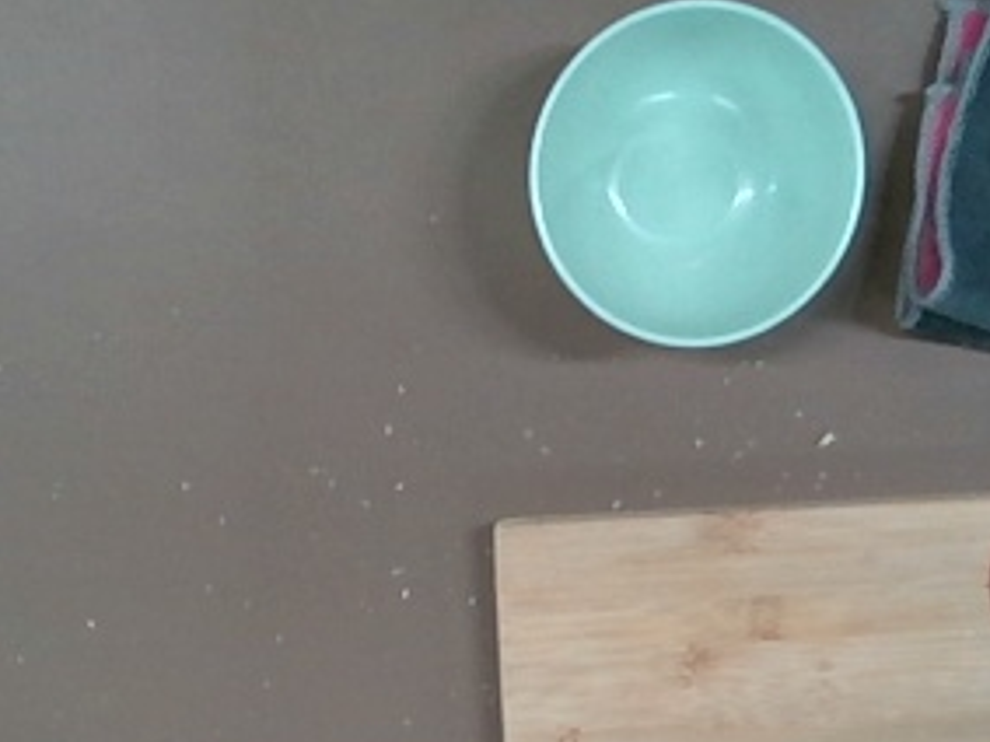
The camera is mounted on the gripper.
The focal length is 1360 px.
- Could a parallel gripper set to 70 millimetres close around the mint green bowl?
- No
